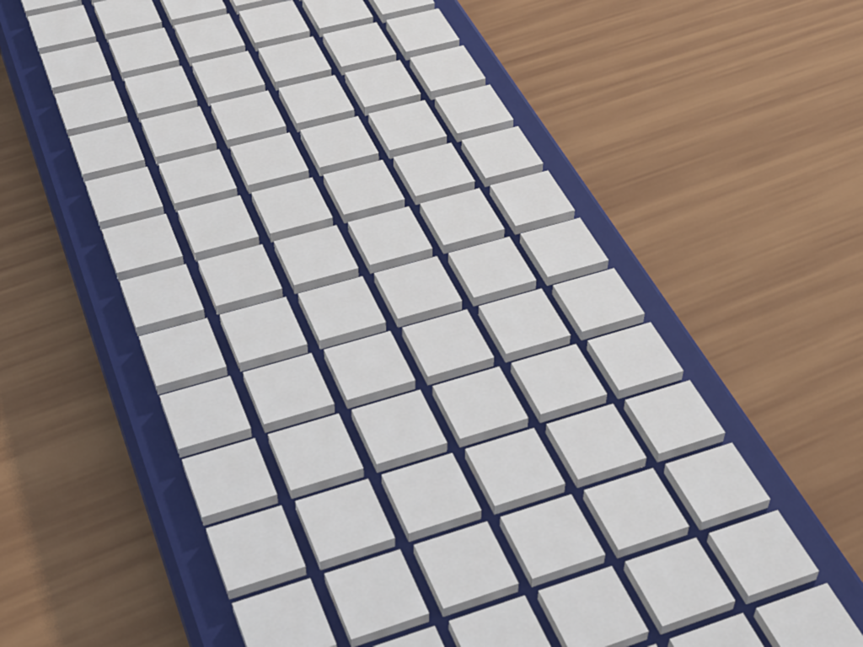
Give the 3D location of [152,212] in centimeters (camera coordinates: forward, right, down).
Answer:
(36.6, -6.9, -2.8)

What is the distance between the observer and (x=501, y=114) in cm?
39.2

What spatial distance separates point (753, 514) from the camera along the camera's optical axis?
307 millimetres

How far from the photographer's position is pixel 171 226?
0.366 m

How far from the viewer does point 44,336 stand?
359 mm

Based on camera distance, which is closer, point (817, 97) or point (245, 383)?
point (245, 383)

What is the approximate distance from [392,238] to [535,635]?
11.4cm

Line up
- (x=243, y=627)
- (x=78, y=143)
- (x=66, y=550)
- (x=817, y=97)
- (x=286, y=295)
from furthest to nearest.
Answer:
1. (x=817, y=97)
2. (x=78, y=143)
3. (x=286, y=295)
4. (x=66, y=550)
5. (x=243, y=627)

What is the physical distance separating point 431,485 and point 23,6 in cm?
21.1

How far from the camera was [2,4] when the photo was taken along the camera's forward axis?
0.430 meters

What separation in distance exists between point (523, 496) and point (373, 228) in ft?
0.287

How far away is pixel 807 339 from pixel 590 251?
0.058 metres

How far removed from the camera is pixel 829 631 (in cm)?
28.4

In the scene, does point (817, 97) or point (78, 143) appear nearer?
point (78, 143)

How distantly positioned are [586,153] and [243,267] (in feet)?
0.357

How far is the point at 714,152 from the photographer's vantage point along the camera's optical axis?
16.06 inches

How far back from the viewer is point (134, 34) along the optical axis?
415 mm

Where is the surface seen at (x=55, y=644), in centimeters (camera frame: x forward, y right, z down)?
(30.0, -7.7, 6.6)

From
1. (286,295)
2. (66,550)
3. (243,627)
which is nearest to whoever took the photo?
(243,627)

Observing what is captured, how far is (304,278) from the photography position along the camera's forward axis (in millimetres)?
349

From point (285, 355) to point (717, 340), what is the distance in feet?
0.348

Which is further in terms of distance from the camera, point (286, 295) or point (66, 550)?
point (286, 295)

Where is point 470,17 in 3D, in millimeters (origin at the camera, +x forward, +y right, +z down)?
(451, 12, -94)
